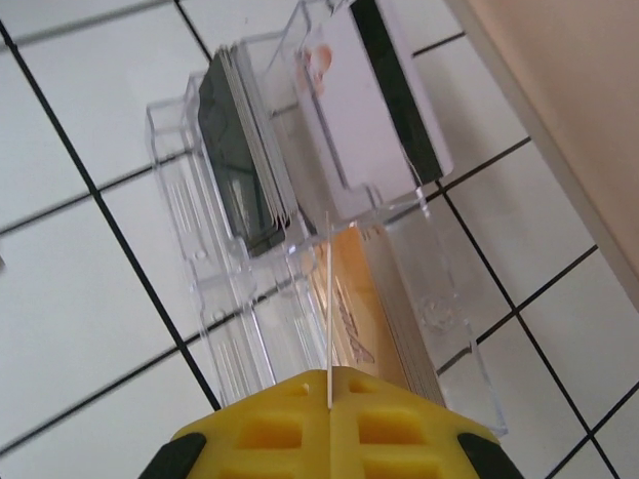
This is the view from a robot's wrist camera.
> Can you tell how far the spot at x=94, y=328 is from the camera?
214 mm
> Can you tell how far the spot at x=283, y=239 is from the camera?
175 mm
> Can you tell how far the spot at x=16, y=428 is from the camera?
196 mm
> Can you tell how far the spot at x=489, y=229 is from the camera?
293 mm
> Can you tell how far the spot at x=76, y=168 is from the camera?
228 mm
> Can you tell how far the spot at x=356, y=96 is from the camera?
175 mm
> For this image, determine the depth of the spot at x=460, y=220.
288 mm
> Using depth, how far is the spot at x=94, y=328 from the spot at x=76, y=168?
90 mm
